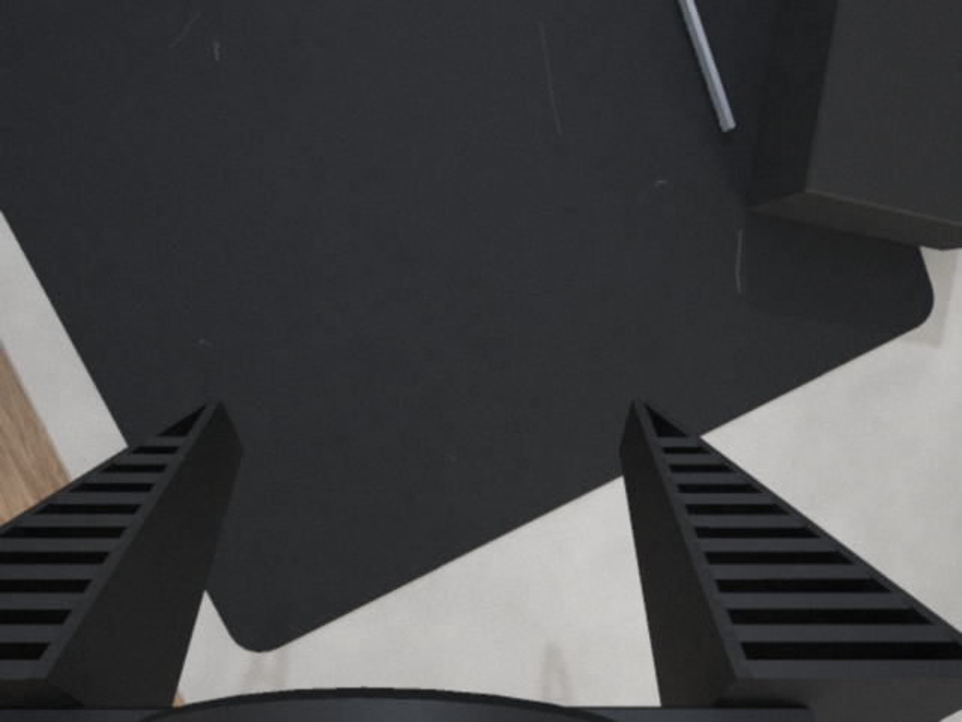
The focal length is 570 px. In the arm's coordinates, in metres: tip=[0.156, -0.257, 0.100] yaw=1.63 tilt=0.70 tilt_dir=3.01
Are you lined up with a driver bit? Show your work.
Driver bit: pixel (707, 65)
Spot straight below the gripper: (414, 389)
Gap right in the picture: about 0.092 m
Gap up in the picture: about 0.102 m
Picture right, in the arm's axes = (cos(yaw), sin(yaw)) = (cos(1.63), sin(1.63)) = (-0.059, 0.998)
Picture up, in the arm's axes = (-sin(yaw), cos(yaw)) = (-0.998, -0.059)
Move = gap right * picture right + gap up * picture up = 0.092 * (-0.059, 0.998) + 0.102 * (-0.998, -0.059) = (-0.107, 0.086) m
New position = tip + move = (0.156, -0.257) + (-0.107, 0.086) = (0.049, -0.171) m
Distance to move = sqrt((-0.107)^2 + 0.086^2) = 0.137 m
Lined up (within 0.02 m)? 0.137 >= 0.02, so no
